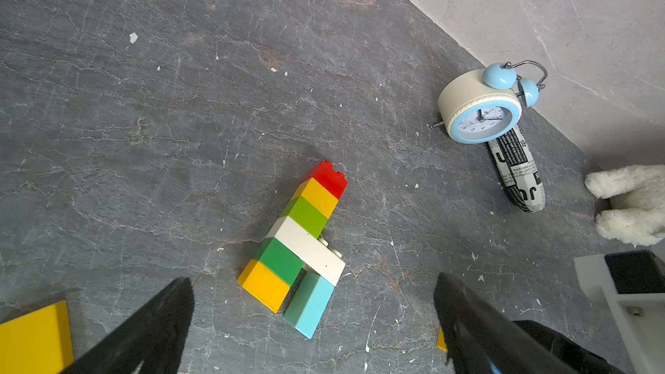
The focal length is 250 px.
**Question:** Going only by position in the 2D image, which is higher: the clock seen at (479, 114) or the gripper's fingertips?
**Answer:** The clock seen at (479, 114)

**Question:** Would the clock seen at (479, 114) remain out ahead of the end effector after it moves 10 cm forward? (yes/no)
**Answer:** Yes

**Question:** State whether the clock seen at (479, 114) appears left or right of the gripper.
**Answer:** Right

